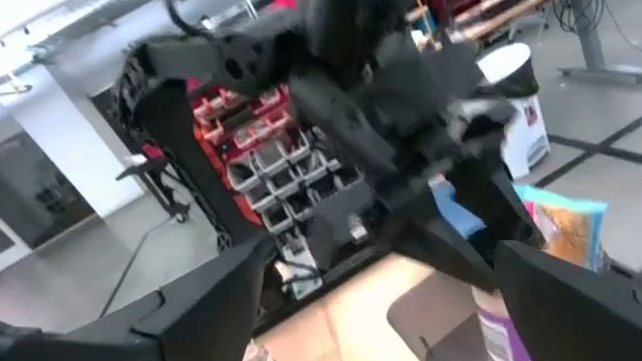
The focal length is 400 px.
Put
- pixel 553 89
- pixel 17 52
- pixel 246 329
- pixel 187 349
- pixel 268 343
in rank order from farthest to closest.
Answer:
pixel 17 52, pixel 553 89, pixel 268 343, pixel 246 329, pixel 187 349

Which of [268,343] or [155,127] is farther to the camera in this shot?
[268,343]

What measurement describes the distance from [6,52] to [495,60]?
484.2cm

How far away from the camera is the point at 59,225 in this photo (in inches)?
197.17

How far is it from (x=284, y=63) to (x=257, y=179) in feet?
6.36

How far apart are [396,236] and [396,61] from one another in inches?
4.27

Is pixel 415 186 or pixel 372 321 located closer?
pixel 415 186

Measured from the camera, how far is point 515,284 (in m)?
0.09

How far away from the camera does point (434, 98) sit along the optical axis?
231mm

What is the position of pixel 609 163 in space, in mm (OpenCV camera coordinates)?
(1420, -85, 1864)

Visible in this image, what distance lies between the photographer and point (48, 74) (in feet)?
15.11

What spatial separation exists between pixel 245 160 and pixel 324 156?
448mm

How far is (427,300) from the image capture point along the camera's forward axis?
1.447 feet

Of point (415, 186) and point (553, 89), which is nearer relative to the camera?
point (415, 186)

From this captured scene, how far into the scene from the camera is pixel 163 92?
500mm

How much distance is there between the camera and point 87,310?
330.7cm

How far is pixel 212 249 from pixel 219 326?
126.49 inches

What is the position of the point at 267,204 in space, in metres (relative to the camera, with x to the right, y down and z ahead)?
(-0.304, 0.140, 2.268)

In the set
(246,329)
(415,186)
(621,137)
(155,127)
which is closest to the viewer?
(246,329)

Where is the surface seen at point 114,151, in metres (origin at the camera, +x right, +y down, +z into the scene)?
(-2.542, -0.360, 4.967)

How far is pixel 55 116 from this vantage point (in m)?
4.71

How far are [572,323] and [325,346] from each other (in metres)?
0.52

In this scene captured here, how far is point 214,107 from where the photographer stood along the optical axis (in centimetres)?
216.0
